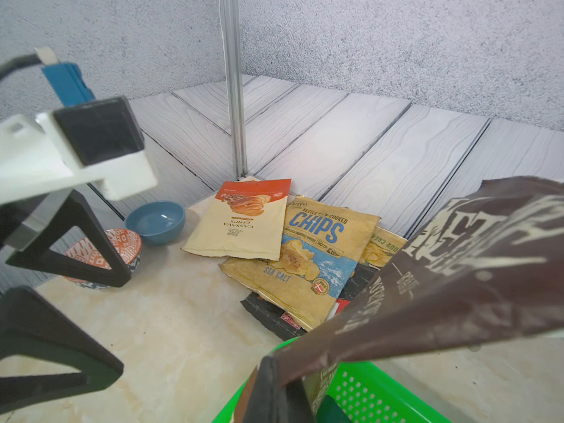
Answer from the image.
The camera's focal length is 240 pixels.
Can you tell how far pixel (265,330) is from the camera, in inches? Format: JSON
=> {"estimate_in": 13.6}
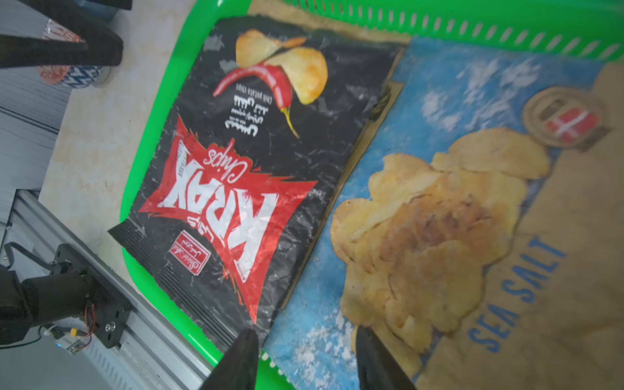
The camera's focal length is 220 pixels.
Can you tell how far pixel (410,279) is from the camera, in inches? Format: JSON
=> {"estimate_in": 4.4}
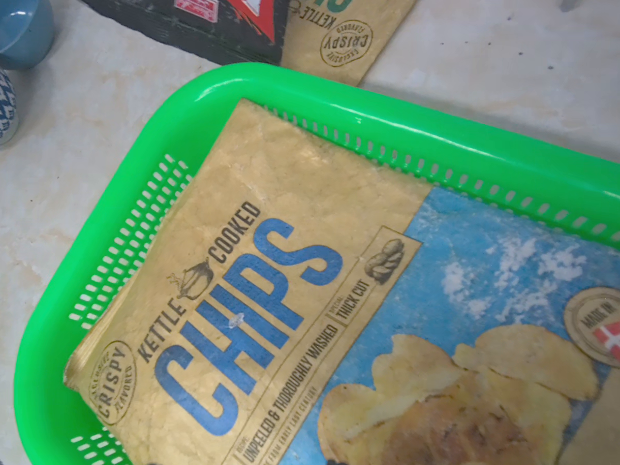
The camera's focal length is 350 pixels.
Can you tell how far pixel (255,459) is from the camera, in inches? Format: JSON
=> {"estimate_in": 5.9}
